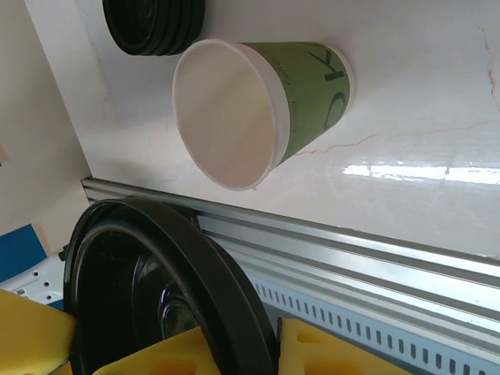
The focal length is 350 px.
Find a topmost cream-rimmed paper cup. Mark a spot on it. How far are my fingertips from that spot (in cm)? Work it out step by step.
Where the fingertips would meet: pixel (254, 336), depth ≈ 9.4 cm
Topmost cream-rimmed paper cup: pixel (252, 102), depth ≈ 26.5 cm
Forward = object depth - fingertip depth = 26.5 - 9.4 = 17.1 cm
Right of the fingertips ≈ 0.1 cm
Down from the fingertips ≈ -11.8 cm
Straight-line distance = sqrt(forward^2 + right^2 + down^2) = sqrt(17.1^2 + 0.1^2 + (-11.8)^2) = 20.8 cm
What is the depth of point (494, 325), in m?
0.26
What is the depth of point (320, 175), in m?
0.31
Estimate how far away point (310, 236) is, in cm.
35.0
